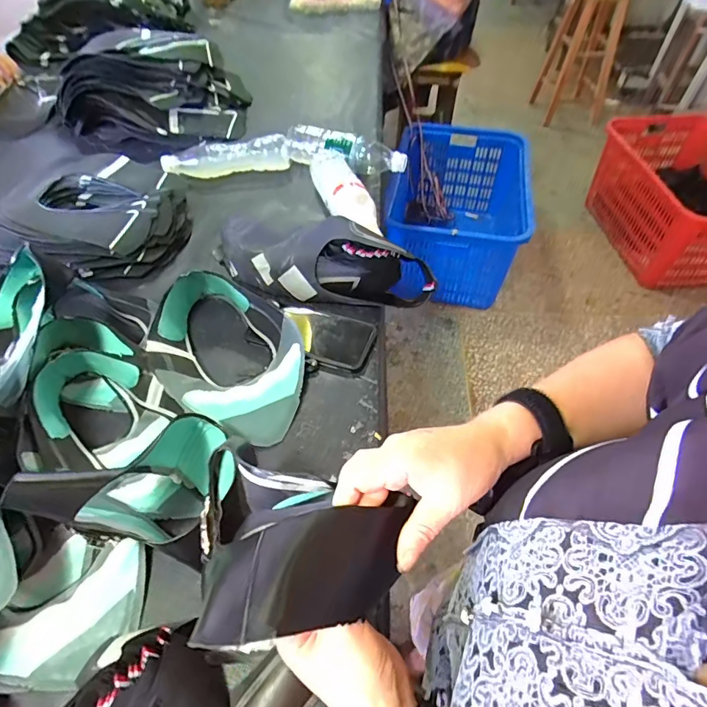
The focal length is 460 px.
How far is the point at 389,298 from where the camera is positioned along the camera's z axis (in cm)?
62.7

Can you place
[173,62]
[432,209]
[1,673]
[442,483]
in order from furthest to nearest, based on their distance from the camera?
[432,209]
[173,62]
[1,673]
[442,483]

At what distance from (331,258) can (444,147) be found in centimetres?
132.1

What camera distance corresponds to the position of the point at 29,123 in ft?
3.173

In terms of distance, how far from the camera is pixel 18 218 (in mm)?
671

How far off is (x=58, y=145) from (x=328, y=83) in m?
0.628

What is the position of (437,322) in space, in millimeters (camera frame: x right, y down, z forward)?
(290, -107, 1567)

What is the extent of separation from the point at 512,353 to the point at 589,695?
4.507 ft

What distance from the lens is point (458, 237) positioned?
4.428 ft

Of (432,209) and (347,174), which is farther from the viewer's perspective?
(432,209)

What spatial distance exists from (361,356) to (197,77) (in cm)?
74.1

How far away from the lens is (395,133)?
80.45 inches

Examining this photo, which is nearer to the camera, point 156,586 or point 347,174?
point 156,586

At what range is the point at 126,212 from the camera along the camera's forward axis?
2.289 ft

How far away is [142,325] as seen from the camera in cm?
62.9

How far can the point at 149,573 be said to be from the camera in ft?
1.414

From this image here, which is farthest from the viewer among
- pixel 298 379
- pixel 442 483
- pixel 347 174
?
pixel 347 174

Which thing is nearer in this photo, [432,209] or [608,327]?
[608,327]

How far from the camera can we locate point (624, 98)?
231.3 centimetres

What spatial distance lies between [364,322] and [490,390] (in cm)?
89.7

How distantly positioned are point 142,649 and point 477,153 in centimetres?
178.8

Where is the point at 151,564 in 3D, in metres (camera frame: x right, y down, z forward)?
(-0.194, 0.202, 0.436)

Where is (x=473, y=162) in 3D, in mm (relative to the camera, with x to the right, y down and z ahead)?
(458, -728, 1737)
